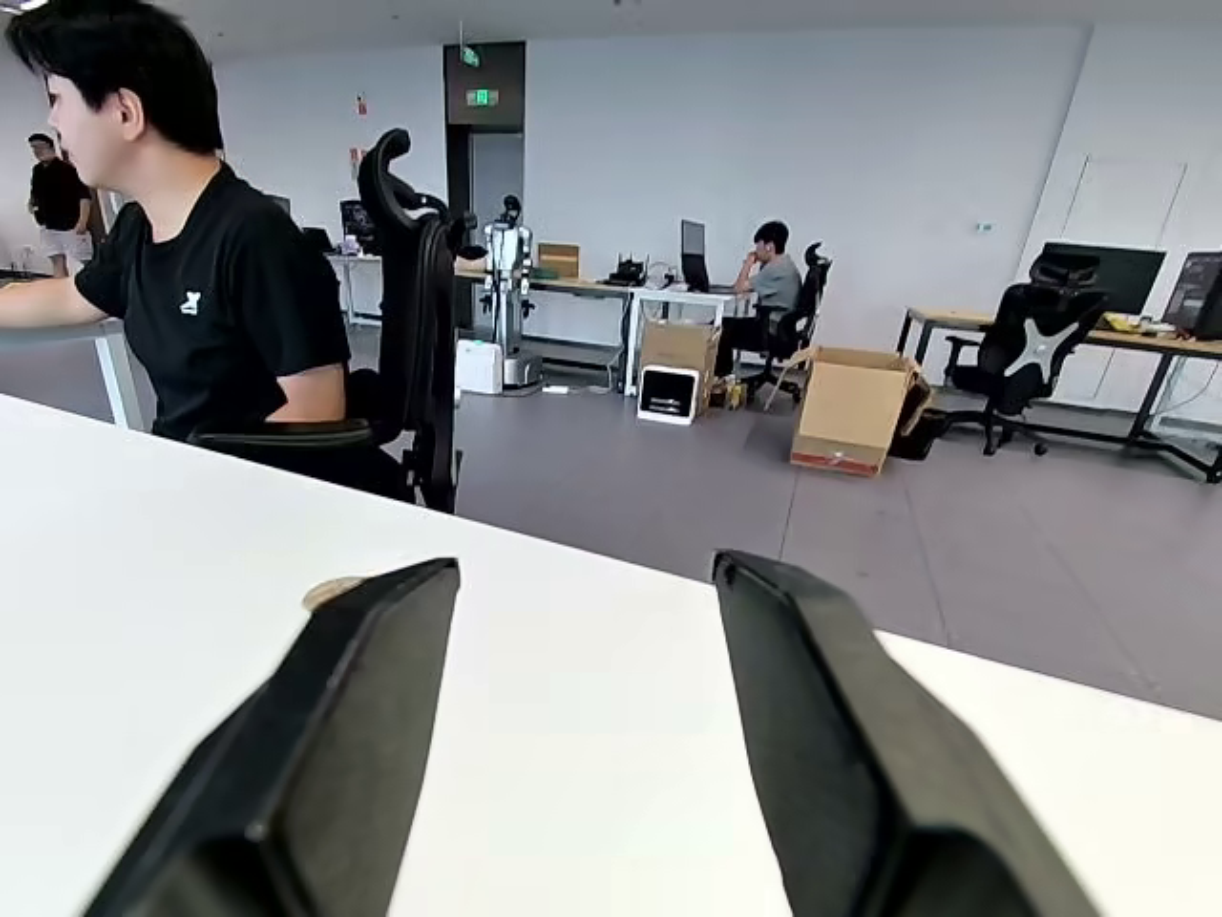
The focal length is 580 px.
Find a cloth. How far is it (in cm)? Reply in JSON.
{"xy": [226, 306], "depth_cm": 80.6}
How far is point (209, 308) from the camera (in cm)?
80.7
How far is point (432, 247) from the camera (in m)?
0.89
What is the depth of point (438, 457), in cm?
97.4
